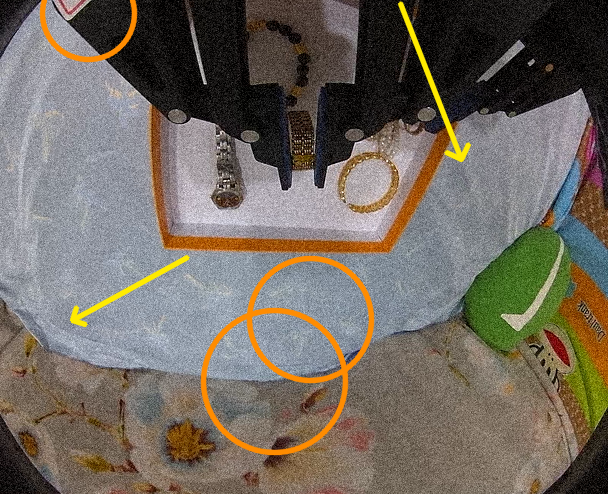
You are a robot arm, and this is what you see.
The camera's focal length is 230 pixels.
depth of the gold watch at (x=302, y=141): 4 inches
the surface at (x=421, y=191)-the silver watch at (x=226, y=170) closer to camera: the silver watch at (x=226, y=170)
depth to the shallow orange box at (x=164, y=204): 6 inches
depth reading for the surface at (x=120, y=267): 7 inches
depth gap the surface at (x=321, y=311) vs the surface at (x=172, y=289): 3 inches
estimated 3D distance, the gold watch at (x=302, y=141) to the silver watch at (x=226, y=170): 3 inches
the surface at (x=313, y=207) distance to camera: 8 inches
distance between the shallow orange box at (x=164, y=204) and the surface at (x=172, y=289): 4 inches
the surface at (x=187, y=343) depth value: 9 inches
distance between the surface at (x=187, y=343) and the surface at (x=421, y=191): 12 inches
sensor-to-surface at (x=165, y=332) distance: 9 inches
